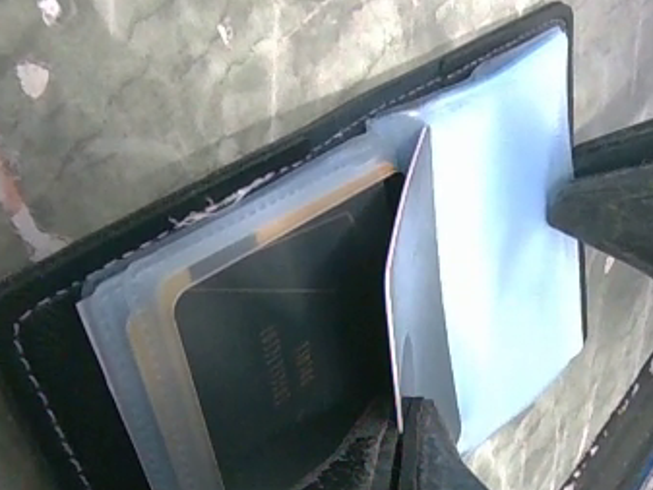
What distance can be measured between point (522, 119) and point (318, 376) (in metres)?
0.078

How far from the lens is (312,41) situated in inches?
5.30

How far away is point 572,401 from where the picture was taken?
25.3 centimetres

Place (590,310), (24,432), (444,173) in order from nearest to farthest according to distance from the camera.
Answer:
(24,432)
(444,173)
(590,310)

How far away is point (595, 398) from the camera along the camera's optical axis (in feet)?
0.888

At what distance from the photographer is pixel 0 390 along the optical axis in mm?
103

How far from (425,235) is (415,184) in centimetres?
1.3

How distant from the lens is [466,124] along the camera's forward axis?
0.515 ft

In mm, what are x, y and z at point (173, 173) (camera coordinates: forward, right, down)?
(119, -22, -10)

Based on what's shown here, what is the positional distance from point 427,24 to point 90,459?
10.3cm

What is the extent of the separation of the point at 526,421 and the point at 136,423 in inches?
5.85

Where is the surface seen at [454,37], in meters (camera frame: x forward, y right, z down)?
(0.164, 0.027, -0.044)

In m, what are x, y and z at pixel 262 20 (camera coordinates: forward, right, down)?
(0.126, -0.010, -0.035)

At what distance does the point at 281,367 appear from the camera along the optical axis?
0.131m

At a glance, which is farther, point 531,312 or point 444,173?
point 531,312

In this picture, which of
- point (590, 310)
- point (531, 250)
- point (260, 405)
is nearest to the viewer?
point (260, 405)

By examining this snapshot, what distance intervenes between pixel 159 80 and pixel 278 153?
2.3 centimetres

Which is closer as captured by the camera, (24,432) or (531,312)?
(24,432)

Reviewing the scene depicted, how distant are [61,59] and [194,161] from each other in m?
0.024

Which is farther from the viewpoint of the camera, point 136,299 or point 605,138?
point 605,138

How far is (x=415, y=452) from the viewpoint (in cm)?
10.9

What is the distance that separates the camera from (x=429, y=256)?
0.159m

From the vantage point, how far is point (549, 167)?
0.185 m
